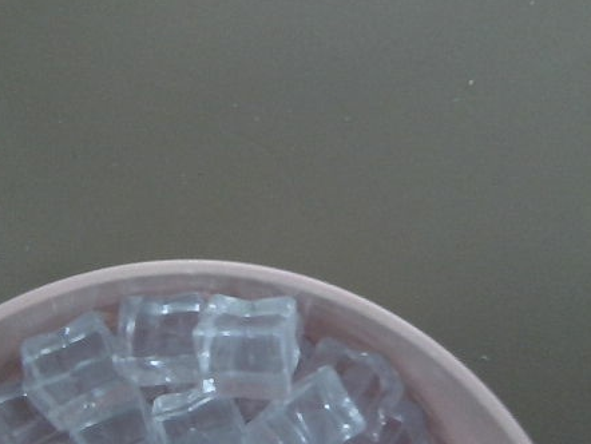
Prompt: Tell me the depth offset from the point at (x=153, y=309) to the point at (x=118, y=62). Measure in mm.
Response: ~87 millimeters.

Prompt: For my depth test, please say which of the point at (x=407, y=58) and the point at (x=227, y=404) is the farther object.
Response: The point at (x=407, y=58).

Prompt: Need depth of the point at (x=556, y=215) from the camera. Measure in mm.
Response: ~248 millimeters.

Prompt: Can you tell how far the point at (x=388, y=95) is from the camera (mm)?
Response: ~254 millimeters.

Prompt: Distance of the point at (x=467, y=162) from the lens (mm)?
Response: ~251 millimeters.

